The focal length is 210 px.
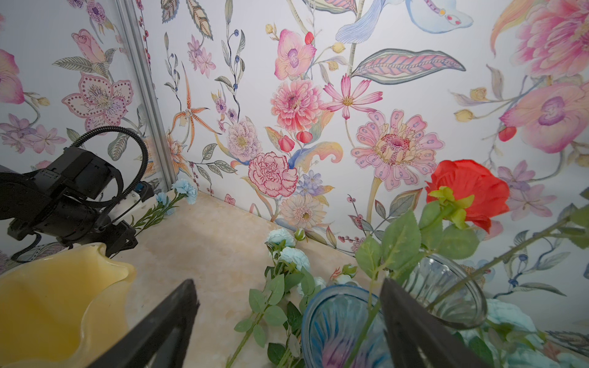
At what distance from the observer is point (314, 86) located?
418 millimetres

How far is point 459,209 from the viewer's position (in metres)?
0.224

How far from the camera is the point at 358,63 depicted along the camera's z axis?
36.8 cm

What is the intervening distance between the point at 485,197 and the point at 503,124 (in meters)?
0.176

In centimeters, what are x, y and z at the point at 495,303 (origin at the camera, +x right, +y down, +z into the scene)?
(35.1, 20.0, 34.7)

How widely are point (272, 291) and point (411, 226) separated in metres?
0.281

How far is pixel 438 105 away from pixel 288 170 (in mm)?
325

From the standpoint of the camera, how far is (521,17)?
0.267 metres

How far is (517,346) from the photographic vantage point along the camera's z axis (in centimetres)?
31.7

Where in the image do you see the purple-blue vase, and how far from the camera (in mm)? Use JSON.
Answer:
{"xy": [335, 325], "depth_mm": 215}

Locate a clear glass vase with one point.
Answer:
(453, 287)

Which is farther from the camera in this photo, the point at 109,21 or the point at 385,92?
the point at 109,21

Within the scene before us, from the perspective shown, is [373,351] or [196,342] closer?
[373,351]

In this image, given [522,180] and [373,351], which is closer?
[373,351]

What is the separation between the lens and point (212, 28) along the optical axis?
18.54 inches

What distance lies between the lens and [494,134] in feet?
1.061

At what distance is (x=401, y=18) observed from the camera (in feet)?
1.047

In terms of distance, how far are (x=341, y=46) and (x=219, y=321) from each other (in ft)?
1.745

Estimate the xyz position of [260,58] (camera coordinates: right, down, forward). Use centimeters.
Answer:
(-5.8, -23.9, 44.6)
